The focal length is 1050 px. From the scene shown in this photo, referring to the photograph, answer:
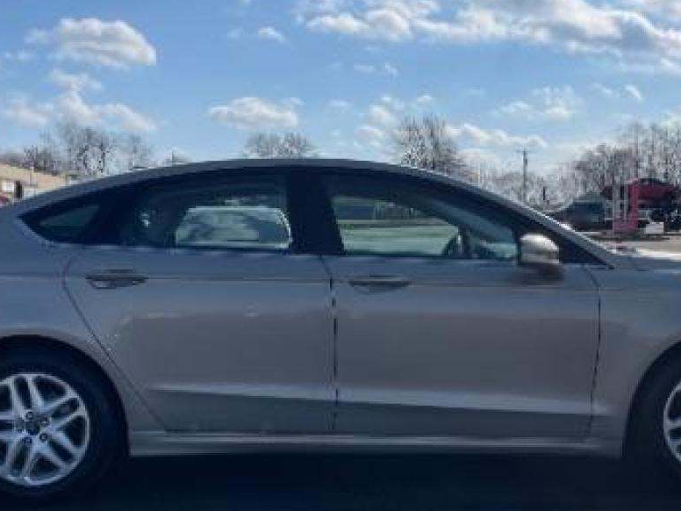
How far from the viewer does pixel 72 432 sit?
497 centimetres

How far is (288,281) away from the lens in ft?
16.3

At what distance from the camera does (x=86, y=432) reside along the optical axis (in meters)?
4.95

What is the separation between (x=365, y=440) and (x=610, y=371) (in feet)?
3.98

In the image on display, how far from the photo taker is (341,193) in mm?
5188

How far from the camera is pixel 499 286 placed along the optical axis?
4.98 meters

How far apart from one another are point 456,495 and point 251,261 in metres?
1.55

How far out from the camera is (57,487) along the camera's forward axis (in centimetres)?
494

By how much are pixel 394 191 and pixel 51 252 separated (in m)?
1.69

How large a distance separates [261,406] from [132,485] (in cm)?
94

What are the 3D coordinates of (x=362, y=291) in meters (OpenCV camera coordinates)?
(0.11, 0.17, 4.94)

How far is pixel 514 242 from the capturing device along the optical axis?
16.8ft

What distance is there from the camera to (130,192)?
205 inches

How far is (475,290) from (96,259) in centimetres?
180

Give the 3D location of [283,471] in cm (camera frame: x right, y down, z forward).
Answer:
(-30, 116, 558)

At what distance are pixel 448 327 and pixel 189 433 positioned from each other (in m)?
1.33

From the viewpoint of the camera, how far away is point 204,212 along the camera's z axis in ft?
17.0

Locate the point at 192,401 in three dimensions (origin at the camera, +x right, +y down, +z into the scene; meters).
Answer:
(-0.70, 0.69, 4.95)
